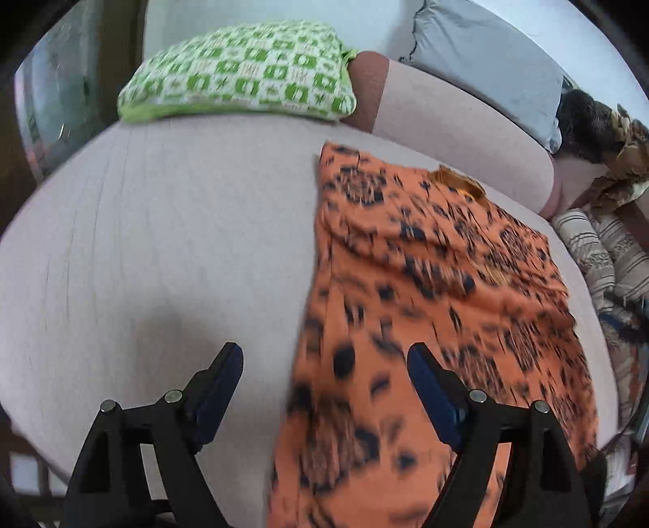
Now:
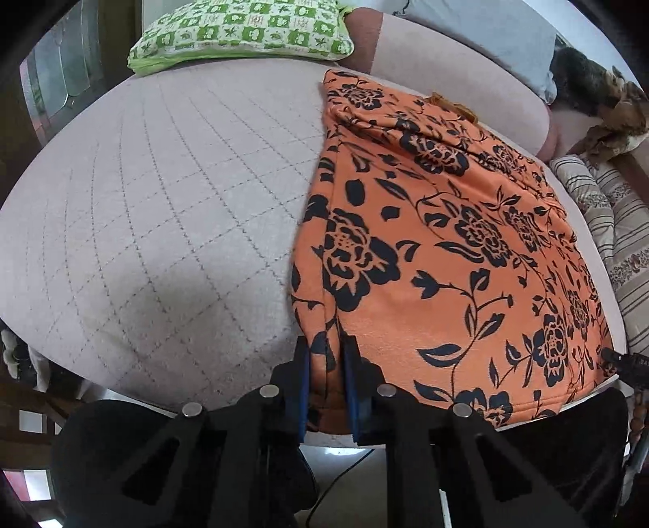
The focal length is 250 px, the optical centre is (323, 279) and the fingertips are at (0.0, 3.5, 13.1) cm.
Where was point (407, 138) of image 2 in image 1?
[410, 264]
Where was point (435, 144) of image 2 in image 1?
[441, 267]
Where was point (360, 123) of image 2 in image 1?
[358, 243]
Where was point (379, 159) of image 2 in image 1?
[376, 297]
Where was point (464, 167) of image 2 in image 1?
[469, 292]
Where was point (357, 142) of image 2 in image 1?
[352, 269]
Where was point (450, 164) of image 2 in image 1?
[455, 290]
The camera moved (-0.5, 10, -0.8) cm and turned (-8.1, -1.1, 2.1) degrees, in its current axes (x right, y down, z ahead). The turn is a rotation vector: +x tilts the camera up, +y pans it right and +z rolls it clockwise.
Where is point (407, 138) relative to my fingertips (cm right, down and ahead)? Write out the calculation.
Match in image 1: (410, 264)
Lens distortion: too large to triangulate
Estimated depth ≈ 22.0 cm
Right of the camera ≈ 8.8 cm
Down from the camera ≈ -14.8 cm
Offset = (right, down, depth) − fingertips = (8.8, -14.8, 22.0) − (0.0, 3.5, 13.1) = (8.8, -18.3, 8.9) cm
Between the fingers? no
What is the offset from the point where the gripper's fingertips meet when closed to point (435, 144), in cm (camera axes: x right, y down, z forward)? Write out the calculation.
Match in image 1: (441, 267)
Lens distortion: too large to triangulate
Estimated depth ≈ 22.2 cm
Right of the camera ≈ 12.2 cm
Down from the camera ≈ -14.6 cm
Offset = (right, down, depth) − fingertips = (12.2, -14.6, 22.2) − (0.0, 3.5, 13.1) = (12.2, -18.1, 9.1) cm
Between the fingers? no
